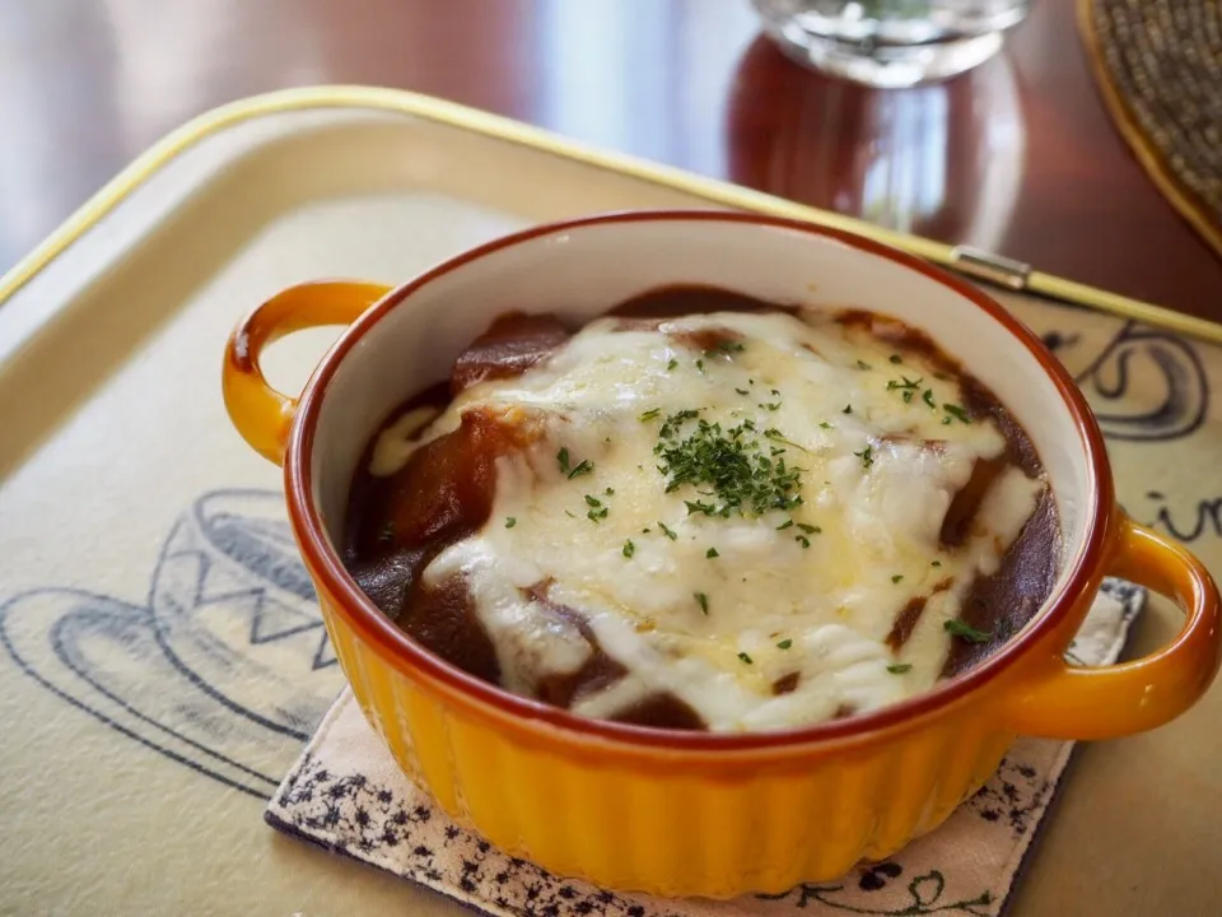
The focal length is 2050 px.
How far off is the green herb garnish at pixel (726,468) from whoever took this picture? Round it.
approximately 33 centimeters
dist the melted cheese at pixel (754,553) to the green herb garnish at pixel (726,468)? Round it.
approximately 2 centimeters
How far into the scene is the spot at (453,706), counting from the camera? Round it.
approximately 29 centimeters
